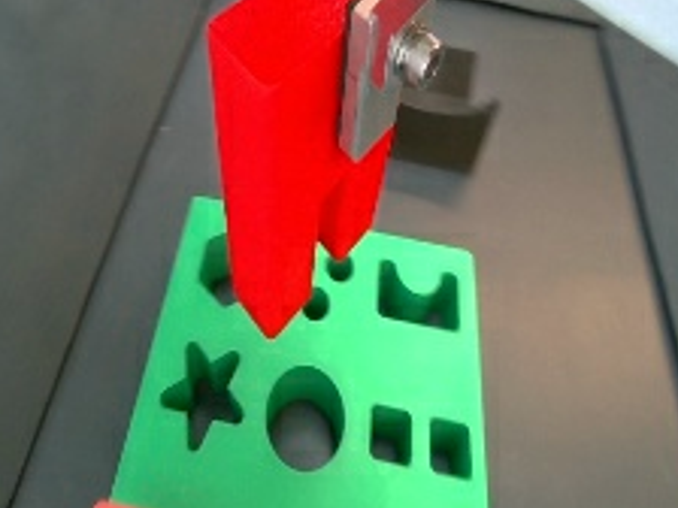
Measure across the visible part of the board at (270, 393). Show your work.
True size ≈ 23.0 cm
Edge pixels: (145, 368), (483, 437)
Size in the image = sqrt((483 - 145)^2 + (437 - 368)^2) = 345 px
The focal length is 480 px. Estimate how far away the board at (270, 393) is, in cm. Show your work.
Distance = focal length * true size / size in the image = 480 * 23.0 / 345 = 32.0 cm
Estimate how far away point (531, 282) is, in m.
0.426
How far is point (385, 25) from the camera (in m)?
0.115
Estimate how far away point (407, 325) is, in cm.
34.7
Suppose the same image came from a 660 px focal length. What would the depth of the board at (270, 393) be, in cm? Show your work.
Distance = focal length * true size / size in the image = 660 * 23.0 / 345 = 44.0 cm
